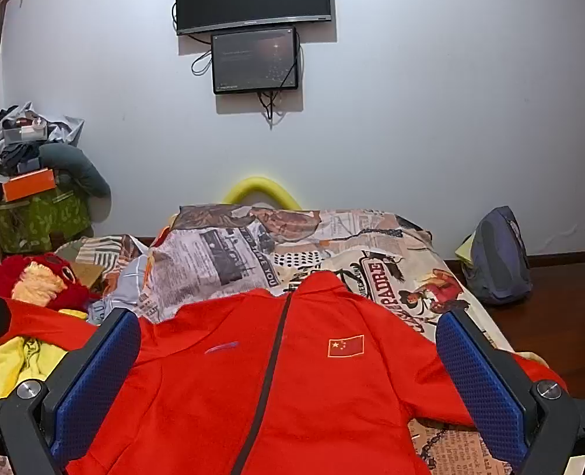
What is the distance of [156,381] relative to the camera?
52.6cm

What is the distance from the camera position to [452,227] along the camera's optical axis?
1754 mm

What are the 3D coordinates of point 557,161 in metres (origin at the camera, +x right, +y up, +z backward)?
(1.464, 0.387, -1.555)

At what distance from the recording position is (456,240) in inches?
70.03

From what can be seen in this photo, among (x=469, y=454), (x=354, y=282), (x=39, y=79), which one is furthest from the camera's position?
(x=39, y=79)

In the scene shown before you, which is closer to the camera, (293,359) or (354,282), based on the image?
(293,359)

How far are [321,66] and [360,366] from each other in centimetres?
140.1

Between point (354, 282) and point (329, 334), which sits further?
point (354, 282)

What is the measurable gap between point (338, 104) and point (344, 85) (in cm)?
9.4

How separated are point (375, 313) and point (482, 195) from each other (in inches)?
54.36

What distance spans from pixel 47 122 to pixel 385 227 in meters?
1.74

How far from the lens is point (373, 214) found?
3.394ft

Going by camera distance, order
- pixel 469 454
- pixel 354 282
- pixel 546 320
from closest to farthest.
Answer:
pixel 469 454, pixel 354 282, pixel 546 320

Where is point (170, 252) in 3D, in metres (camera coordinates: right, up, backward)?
(-0.293, -0.039, -0.828)

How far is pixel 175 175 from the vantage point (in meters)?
1.77

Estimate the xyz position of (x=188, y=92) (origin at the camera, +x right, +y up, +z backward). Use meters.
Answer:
(-0.511, 0.705, -1.604)

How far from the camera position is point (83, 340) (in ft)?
1.89

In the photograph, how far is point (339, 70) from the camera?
59.54 inches

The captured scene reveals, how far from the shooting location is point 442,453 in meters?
0.36

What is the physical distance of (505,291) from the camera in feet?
4.69

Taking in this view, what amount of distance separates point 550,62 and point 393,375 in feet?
6.09

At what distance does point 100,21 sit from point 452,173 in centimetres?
202.4

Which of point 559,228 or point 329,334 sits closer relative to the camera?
point 329,334
